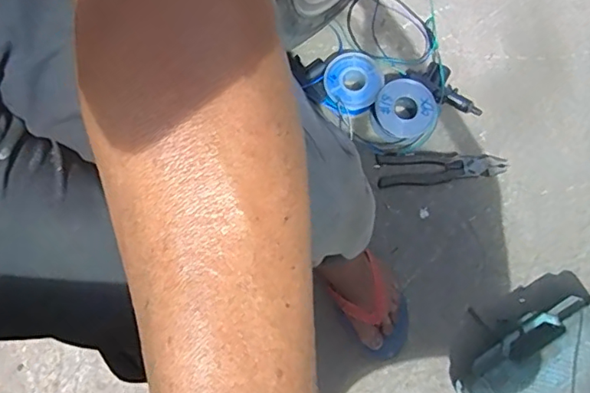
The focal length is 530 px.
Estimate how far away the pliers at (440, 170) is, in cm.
88.9
